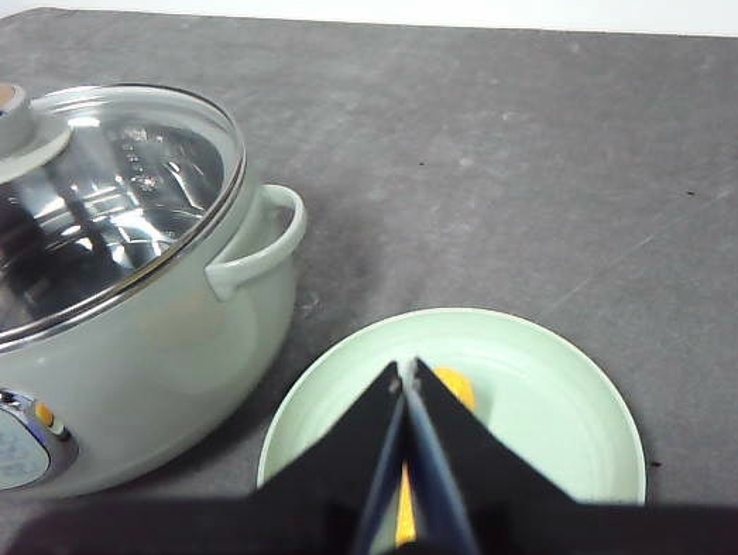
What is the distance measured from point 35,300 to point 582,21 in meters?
0.621

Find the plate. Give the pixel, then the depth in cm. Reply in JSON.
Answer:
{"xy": [565, 411], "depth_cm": 36.2}

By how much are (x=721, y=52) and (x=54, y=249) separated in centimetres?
64.2

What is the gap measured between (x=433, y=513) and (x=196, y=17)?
955 mm

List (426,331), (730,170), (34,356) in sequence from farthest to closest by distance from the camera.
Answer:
(730,170) > (426,331) > (34,356)

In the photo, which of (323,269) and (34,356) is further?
(323,269)

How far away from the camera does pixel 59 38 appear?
3.056ft

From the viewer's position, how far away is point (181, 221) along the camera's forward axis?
1.550 feet

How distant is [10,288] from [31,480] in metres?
0.163

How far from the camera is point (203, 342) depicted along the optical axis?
339 mm

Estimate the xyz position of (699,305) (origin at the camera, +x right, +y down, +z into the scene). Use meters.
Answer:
(0.216, 0.019, 0.407)

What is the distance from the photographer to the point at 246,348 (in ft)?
1.202

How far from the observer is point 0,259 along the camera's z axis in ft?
1.438

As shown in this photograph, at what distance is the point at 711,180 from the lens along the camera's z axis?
49.3cm

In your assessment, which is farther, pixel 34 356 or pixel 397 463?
pixel 34 356

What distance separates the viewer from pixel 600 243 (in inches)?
18.24

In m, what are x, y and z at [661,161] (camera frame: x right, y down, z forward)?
(0.245, -0.097, 0.519)

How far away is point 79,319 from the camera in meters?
0.292
